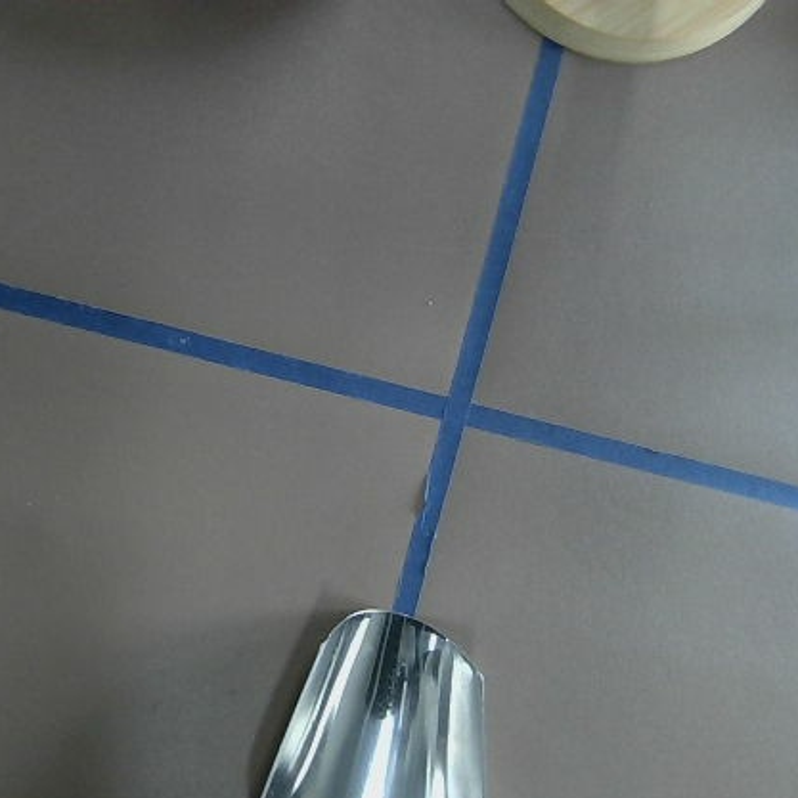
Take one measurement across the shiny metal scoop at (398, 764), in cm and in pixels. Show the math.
Real size ≈ 8.8 cm
Edges: (274, 764), (483, 764)
Size in pixels = 483 − 274 = 209 px
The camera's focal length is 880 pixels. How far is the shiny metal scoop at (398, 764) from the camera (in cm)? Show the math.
Distance = focal length × real size ÷ size in pixels = 880 × 8.8 ÷ 209 = 37.1 cm
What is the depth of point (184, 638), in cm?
36.9
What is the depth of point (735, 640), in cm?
38.8
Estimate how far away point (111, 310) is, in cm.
35.8
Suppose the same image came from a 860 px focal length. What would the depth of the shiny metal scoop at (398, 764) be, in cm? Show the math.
Distance = focal length × real size ÷ size in pixels = 860 × 8.8 ÷ 209 = 36.2 cm
